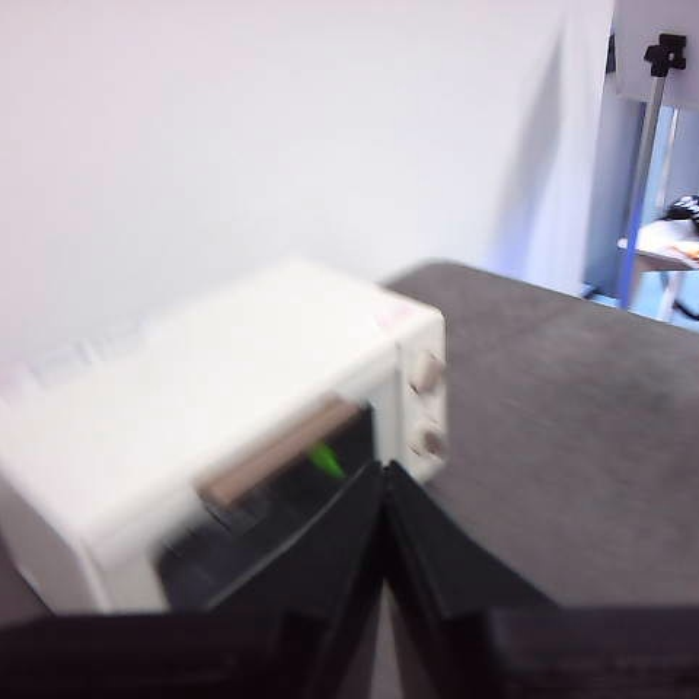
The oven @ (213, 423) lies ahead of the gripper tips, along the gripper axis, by 329 mm.
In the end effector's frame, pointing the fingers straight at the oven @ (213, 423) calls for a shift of 125 mm left and 148 mm down.
